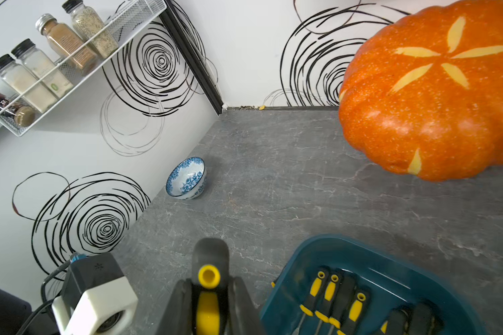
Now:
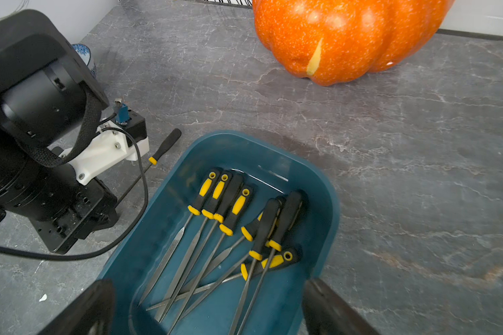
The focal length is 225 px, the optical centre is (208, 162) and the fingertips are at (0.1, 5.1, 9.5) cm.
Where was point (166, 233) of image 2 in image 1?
[281, 332]
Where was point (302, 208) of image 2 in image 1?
[436, 324]
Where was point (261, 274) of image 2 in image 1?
out of view
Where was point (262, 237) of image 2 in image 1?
out of view
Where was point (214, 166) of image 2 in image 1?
[321, 265]
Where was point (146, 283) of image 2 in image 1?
out of view
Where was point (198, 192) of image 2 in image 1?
[309, 291]
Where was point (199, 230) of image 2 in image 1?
[315, 334]
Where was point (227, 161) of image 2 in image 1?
[334, 260]
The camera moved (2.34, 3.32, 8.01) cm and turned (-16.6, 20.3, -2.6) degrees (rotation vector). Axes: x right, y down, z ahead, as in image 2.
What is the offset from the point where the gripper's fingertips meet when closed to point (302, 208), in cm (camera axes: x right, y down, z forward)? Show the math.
Same point in image 1: (436, 324)
Lens distortion: small, but non-square pixels can throw off triangulation
Estimated depth ≈ 24.7 cm
Right of the camera ≈ 10.4 cm
Down from the camera ≈ 4.8 cm
From the fingertips = (right, down, depth) − fingertips = (10.4, 4.8, 24.7) − (0.1, 5.1, 9.5) = (10.3, -0.3, 15.2) cm
Would closing now pinch that exact spot? no
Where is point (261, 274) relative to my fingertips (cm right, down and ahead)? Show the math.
Same point in image 1: out of view, so can't triangulate
Estimated depth ≈ 23.6 cm
Right of the camera ≈ 5.6 cm
Down from the camera ≈ 11.0 cm
From the fingertips = (right, down, depth) − fingertips = (5.6, 11.0, 23.6) − (0.1, 5.1, 9.5) = (5.5, 5.9, 14.1) cm
Would closing now pinch that exact spot? no
